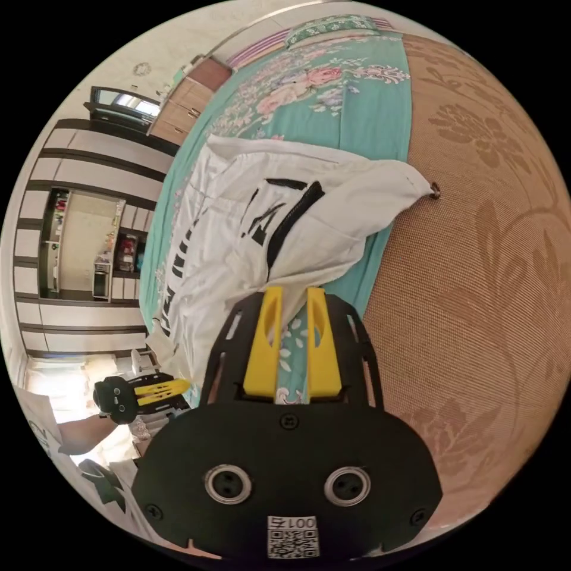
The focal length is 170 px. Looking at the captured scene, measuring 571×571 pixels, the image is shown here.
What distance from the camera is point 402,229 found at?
152 mm

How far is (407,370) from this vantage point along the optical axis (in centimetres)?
14.1

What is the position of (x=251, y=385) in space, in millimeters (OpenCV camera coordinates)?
(-15, 38, 61)

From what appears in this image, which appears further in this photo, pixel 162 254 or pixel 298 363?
pixel 162 254

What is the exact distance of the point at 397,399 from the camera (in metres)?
0.142

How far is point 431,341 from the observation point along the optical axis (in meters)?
0.130

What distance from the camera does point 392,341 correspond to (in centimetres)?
15.4

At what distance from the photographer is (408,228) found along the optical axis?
5.81 inches

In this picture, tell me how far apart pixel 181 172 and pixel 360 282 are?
2.843 ft

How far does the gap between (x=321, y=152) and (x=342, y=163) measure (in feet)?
0.149

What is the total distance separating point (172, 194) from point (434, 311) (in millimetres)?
909

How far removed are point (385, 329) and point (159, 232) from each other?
2.894 ft

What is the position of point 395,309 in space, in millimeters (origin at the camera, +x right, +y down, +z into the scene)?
(114, 20, 155)

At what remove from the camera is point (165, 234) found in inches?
21.43

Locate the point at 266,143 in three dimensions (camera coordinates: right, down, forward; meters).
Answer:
(-0.042, -0.287, 0.249)

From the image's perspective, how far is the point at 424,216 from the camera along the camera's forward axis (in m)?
0.136

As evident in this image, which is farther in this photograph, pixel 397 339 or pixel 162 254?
pixel 162 254

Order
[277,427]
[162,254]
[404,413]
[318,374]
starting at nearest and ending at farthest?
[277,427] → [318,374] → [404,413] → [162,254]

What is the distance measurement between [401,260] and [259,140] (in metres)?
0.343

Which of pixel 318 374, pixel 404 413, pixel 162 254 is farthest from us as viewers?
pixel 162 254

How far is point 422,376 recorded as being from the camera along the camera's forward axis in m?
0.130

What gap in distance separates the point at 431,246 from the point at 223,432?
217 mm

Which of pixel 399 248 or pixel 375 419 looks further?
pixel 399 248
